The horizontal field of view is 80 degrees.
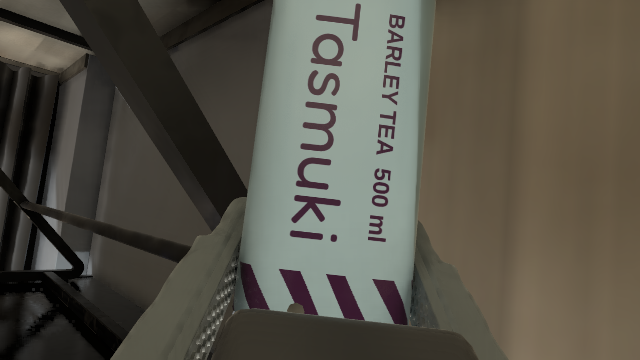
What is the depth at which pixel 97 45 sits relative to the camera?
20.5cm

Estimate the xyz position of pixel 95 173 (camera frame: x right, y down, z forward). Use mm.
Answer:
(-767, -22, 1305)

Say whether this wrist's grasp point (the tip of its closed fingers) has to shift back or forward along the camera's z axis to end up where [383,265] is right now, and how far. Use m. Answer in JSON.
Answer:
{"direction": "back", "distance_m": 0.053}

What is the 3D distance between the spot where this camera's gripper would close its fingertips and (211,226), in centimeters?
12.1

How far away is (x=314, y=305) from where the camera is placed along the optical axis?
0.112 meters

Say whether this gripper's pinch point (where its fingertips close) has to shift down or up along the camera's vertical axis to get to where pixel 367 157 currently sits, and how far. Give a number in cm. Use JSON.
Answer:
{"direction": "up", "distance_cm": 2.6}

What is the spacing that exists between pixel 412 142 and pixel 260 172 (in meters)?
0.049

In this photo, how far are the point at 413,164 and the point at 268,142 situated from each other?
46 millimetres

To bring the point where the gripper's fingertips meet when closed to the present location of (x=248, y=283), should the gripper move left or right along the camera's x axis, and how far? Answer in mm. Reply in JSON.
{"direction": "left", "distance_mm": 24}

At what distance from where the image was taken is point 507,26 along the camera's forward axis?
0.266m

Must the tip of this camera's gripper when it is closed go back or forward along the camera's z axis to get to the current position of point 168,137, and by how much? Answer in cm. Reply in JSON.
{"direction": "forward", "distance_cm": 5.2}

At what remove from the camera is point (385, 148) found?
119 mm

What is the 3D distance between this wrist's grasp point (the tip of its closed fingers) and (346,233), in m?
0.053

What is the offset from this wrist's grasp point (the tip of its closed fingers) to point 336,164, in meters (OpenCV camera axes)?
(0.003, -0.024, -0.050)

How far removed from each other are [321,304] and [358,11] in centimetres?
9.2

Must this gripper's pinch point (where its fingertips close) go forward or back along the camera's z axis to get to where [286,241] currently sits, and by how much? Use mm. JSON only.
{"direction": "back", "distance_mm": 53}

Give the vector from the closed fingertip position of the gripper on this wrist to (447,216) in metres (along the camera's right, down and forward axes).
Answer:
(0.090, 0.007, 0.110)

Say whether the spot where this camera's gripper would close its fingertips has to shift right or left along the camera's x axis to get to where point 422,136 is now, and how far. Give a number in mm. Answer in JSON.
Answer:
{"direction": "right", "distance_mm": 31}

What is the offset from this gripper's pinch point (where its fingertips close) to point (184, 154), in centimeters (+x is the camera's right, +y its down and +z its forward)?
(-8.2, -3.4, 5.7)

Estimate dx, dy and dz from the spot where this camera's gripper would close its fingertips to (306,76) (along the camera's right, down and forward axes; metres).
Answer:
(-0.007, -0.052, -0.048)
